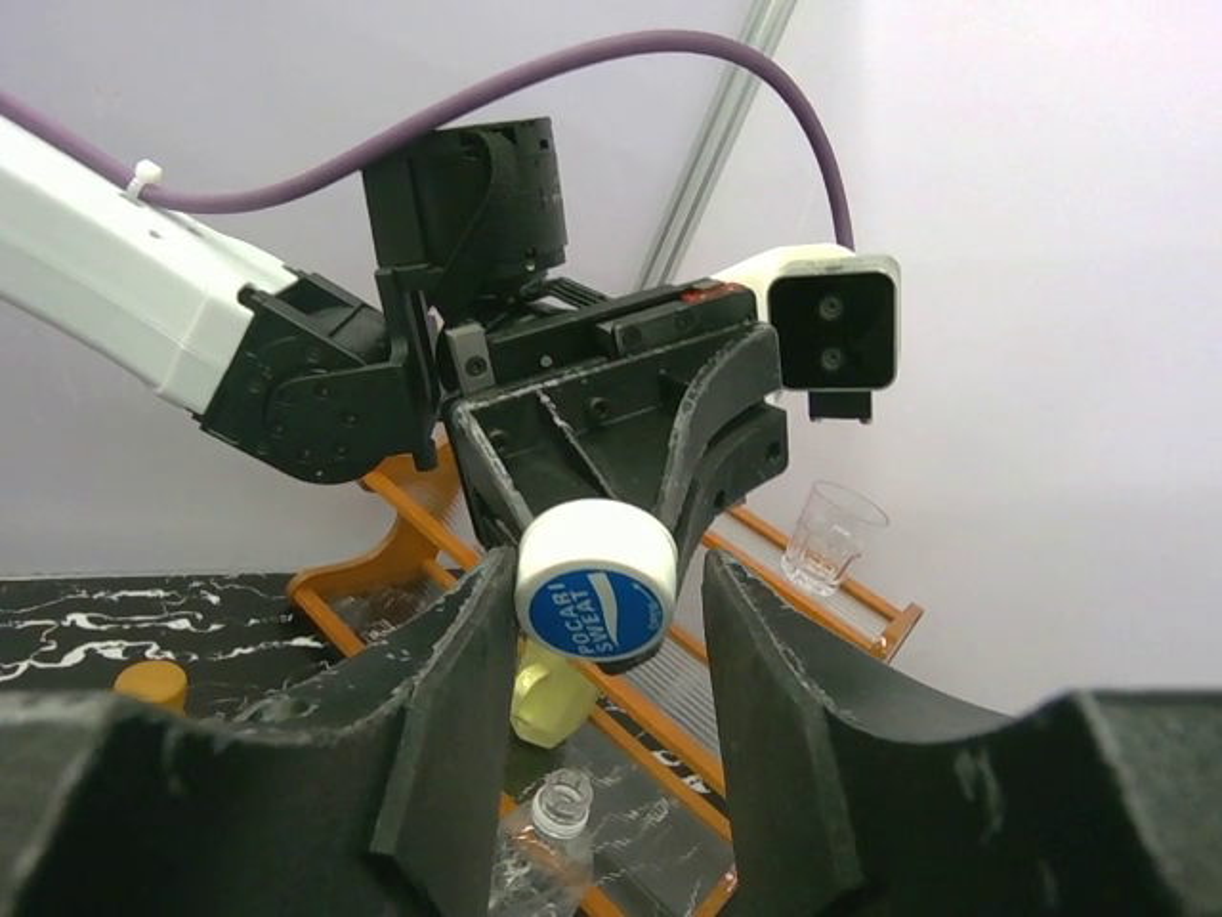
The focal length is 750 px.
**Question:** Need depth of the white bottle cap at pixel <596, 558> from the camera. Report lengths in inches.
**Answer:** 4.9 inches

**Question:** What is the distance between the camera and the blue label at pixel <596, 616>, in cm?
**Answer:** 13.0 centimetres

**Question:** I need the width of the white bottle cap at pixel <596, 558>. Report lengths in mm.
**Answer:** 27 millimetres

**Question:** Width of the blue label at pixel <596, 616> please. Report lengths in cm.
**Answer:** 2.3 centimetres

